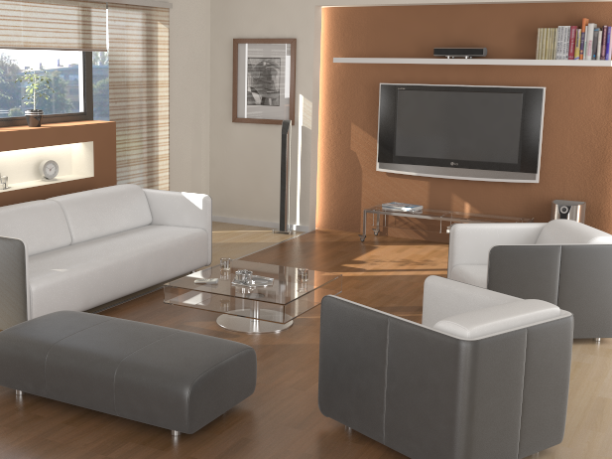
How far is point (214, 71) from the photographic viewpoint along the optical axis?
9.45 m

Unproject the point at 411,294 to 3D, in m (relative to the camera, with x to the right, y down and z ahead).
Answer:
(0.81, 0.50, 6.89)

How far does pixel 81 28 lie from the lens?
748 centimetres

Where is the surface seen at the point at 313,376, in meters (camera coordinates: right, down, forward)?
(0.04, 0.84, 5.05)

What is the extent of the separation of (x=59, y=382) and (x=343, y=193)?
5362mm

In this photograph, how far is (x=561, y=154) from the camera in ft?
27.3

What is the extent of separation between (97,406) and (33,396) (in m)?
0.53

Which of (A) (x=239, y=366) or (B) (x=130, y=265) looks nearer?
(A) (x=239, y=366)

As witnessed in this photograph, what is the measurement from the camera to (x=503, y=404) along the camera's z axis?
3.82 metres

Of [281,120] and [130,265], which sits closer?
[130,265]

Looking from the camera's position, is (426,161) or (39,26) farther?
(426,161)

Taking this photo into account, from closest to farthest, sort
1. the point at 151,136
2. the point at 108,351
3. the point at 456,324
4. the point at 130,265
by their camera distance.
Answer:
the point at 456,324
the point at 108,351
the point at 130,265
the point at 151,136

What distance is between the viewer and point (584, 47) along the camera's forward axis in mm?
7911

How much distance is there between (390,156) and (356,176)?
1.53 ft

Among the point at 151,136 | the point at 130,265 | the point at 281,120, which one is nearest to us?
the point at 130,265

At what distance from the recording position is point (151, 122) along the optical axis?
8561 millimetres

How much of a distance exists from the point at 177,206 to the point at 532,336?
4128 mm

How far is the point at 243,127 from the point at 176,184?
0.97 m

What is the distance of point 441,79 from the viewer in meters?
8.67

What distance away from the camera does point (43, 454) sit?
3.92 m

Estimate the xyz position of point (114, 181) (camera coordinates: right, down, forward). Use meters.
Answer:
(-1.76, -0.44, 7.99)

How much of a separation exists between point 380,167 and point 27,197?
3644mm

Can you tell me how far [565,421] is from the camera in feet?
14.9
